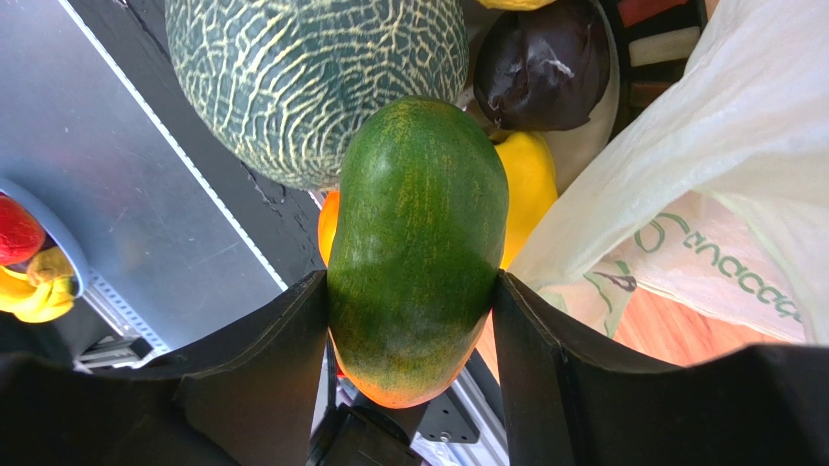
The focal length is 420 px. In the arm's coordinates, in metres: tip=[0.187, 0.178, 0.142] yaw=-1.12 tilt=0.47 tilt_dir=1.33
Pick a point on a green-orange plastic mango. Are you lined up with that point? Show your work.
Green-orange plastic mango: pixel (420, 224)
Where the gripper would land: (489, 147)
Gap right in the image ~ 0.012 m, after correcting for the viewing angle (in raw pixels, the point is left of the landing spot)
Gap up in the image ~ 0.039 m, after correcting for the viewing angle (in raw pixels, the point is below the landing spot)
Image right, in the arm's axes = (cos(yaw), sin(yaw)) = (cos(-1.12), sin(-1.12)) = (0.436, -0.900)
Image up, in the arm's axes = (-sin(yaw), cos(yaw)) = (0.900, 0.436)
Move = gap right * image right + gap up * image up = 0.012 * (0.436, -0.900) + 0.039 * (0.900, 0.436) = (0.040, 0.006) m
Goal = tip + move = (0.187, 0.178) + (0.040, 0.006) = (0.227, 0.184) m
Length of the move = sqrt(0.040**2 + 0.006**2) = 0.040 m
Lined up (within 0.02 m)? 0.040 >= 0.02, so no
